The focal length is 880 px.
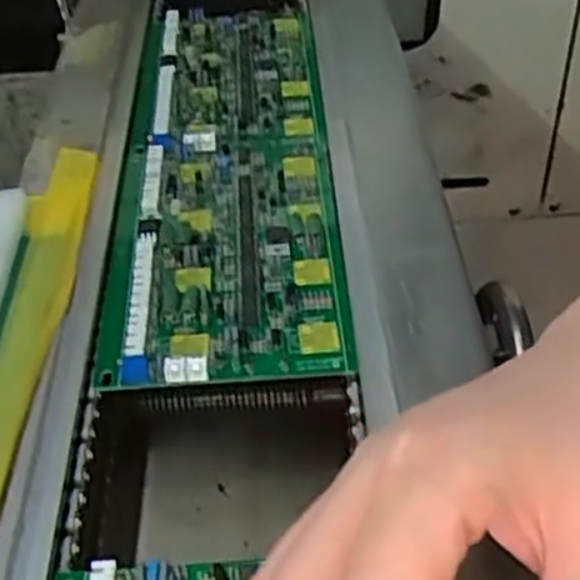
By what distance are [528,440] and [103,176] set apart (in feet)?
0.926

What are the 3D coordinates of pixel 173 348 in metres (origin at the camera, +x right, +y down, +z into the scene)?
(-0.045, 0.022, 0.336)

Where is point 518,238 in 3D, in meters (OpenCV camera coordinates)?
(0.197, -0.045, 0.763)

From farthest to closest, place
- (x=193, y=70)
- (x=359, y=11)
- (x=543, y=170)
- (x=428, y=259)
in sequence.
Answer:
(x=543, y=170) > (x=359, y=11) > (x=193, y=70) > (x=428, y=259)

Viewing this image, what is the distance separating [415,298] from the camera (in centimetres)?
33.7

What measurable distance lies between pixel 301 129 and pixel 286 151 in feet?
0.066

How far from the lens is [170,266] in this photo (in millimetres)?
369

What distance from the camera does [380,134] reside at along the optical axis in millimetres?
493

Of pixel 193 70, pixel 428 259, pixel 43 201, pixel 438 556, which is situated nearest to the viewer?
pixel 438 556

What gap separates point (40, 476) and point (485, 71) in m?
0.492

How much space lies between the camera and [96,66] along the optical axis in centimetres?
48.6

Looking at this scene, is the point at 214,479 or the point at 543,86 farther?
the point at 543,86

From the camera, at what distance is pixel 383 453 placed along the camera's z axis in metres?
0.179

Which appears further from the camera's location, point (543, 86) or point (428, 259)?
point (543, 86)

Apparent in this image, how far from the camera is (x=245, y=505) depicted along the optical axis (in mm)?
405

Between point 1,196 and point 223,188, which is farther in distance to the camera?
point 223,188

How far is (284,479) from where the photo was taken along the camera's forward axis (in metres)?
0.412

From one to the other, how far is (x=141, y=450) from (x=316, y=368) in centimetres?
12.4

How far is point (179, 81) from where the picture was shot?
0.475m

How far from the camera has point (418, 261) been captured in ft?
1.138

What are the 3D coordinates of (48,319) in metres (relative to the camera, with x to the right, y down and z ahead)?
(-0.092, 0.011, 0.334)

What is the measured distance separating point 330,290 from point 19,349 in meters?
0.122
